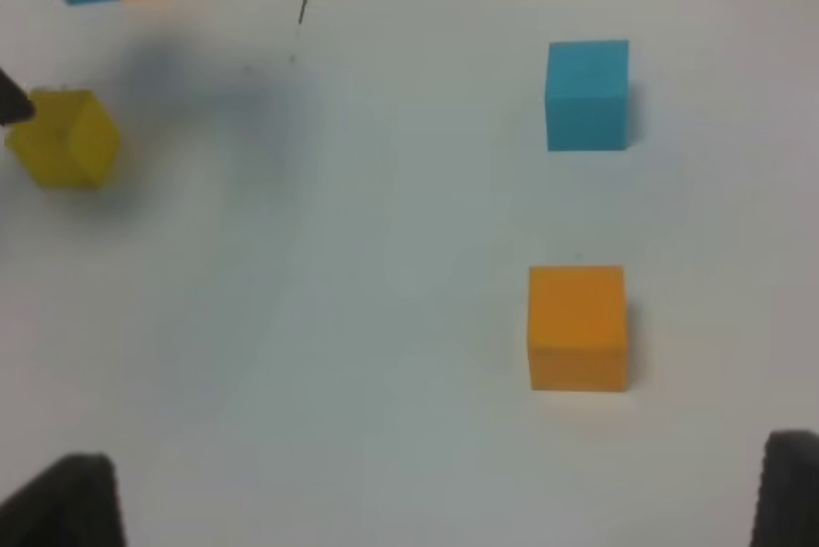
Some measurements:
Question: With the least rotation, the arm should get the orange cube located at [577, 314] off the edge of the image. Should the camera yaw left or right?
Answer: Left

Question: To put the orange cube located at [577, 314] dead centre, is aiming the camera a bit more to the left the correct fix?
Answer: No

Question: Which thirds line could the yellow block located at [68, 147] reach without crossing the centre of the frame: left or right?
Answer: Left

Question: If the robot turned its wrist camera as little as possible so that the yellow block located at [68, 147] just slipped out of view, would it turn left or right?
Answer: Right

